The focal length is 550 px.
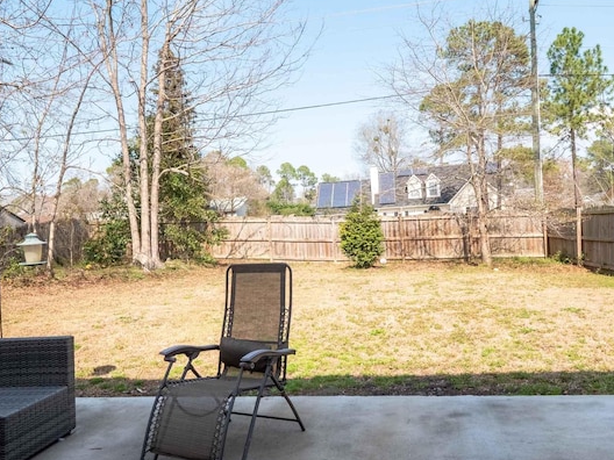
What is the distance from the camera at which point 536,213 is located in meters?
14.7

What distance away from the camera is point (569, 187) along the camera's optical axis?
22.5 metres

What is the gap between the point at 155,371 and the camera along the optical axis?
530 cm

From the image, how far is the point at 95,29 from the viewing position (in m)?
9.59

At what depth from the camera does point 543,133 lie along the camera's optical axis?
21.4m

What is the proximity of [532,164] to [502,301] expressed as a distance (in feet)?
35.1

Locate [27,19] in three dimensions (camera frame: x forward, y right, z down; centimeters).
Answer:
(685, -357, -270)

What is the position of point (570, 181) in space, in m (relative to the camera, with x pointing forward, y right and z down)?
(23.71, 11.16, -2.06)

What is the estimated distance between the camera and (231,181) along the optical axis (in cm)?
3575

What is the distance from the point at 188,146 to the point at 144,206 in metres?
1.99

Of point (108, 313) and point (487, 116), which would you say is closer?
point (108, 313)

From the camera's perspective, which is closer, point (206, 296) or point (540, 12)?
point (206, 296)

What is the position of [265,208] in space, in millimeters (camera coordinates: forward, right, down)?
(39240, -2956, -1541)

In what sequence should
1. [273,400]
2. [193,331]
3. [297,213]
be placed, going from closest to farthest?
[273,400] < [193,331] < [297,213]

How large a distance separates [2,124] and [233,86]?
17.6ft

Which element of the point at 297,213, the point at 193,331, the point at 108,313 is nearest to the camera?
the point at 193,331

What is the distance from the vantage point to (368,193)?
34458 mm

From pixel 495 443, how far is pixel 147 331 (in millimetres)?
5356

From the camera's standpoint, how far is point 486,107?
1449 centimetres

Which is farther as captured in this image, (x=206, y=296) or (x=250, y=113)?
(x=250, y=113)

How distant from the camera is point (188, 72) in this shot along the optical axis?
1408cm

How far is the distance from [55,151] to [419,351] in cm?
1083

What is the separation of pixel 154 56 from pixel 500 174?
9.85 m
